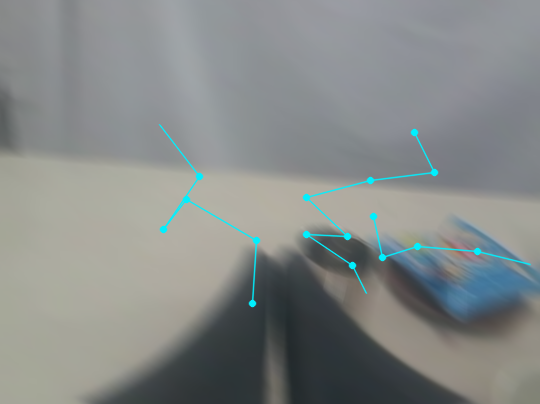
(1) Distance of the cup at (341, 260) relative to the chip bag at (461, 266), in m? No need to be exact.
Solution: Around 0.13m
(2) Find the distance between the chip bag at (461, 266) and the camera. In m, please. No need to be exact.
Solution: Around 0.51m
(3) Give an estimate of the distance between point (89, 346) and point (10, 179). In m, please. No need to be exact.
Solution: Around 0.33m
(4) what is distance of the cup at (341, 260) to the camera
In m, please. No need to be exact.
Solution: Around 0.49m
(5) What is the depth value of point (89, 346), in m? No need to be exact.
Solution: Around 0.44m
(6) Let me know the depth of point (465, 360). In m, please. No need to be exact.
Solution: Around 0.48m
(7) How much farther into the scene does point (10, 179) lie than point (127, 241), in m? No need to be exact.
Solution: Around 0.09m
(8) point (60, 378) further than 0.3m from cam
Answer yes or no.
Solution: Yes
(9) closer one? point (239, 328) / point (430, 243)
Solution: Point (239, 328)
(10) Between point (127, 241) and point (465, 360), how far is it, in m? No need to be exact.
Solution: Around 0.37m
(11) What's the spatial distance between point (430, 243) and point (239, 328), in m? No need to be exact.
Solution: Around 0.51m
